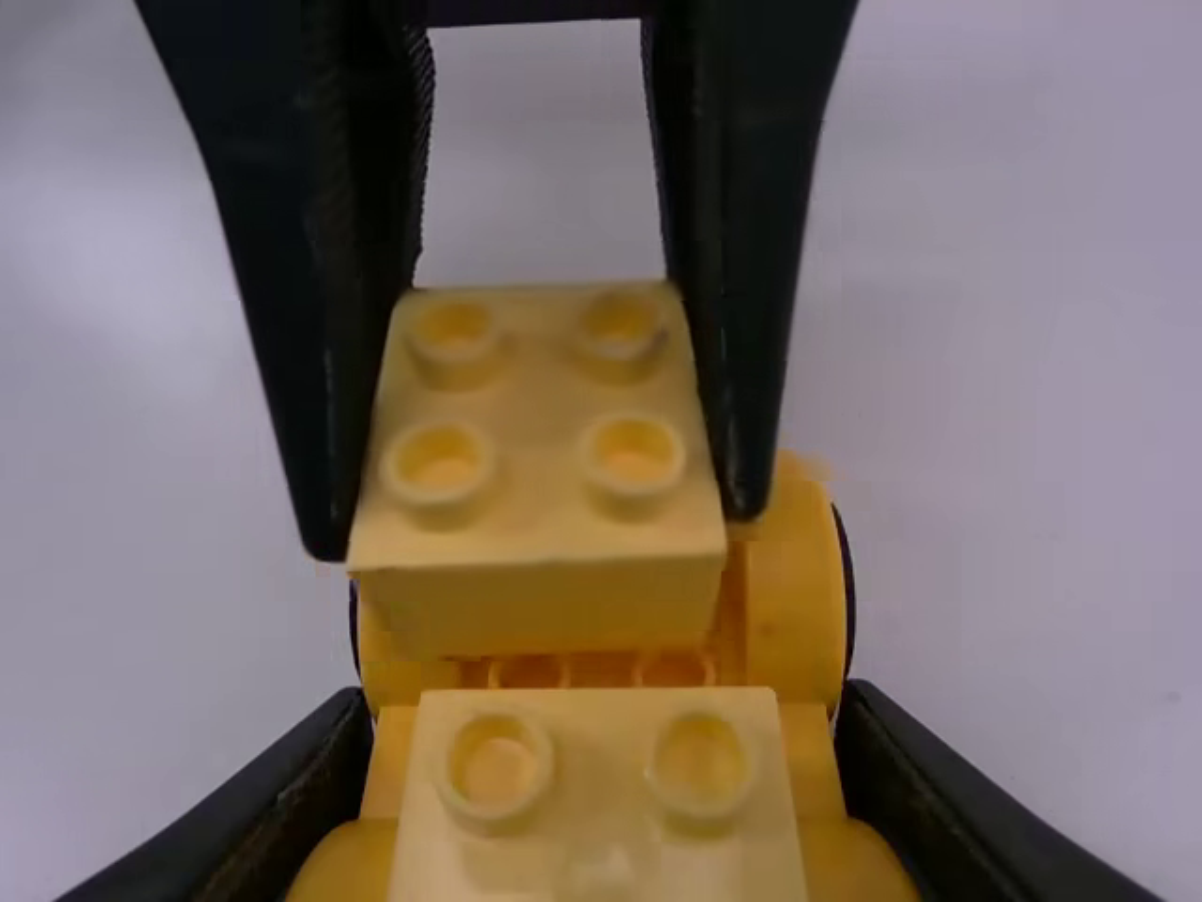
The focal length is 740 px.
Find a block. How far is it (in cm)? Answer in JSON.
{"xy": [545, 793], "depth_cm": 5.9}
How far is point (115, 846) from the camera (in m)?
0.097
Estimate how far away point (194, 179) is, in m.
0.206
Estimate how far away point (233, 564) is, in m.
0.124
